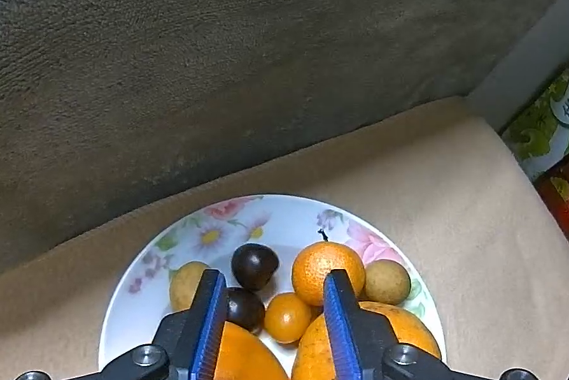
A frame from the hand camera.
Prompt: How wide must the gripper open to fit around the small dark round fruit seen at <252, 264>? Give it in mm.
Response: 21 millimetres

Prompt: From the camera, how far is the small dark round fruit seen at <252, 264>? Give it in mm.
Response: 175 millimetres

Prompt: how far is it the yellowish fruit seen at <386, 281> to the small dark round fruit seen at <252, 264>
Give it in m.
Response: 0.062 metres

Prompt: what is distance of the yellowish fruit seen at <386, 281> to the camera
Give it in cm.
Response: 17.1 centimetres

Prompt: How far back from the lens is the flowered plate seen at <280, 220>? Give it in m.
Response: 0.192 metres

